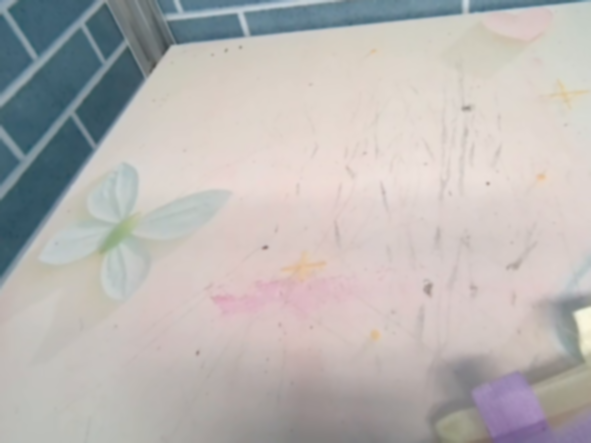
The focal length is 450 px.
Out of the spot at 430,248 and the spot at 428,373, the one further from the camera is the spot at 430,248.
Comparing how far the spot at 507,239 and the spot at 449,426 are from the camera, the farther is the spot at 507,239.
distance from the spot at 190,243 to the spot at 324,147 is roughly 0.100 m
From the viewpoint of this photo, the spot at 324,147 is 0.293 m away.
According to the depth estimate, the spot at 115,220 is 0.297 m from the camera.
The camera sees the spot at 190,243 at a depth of 0.268 m.
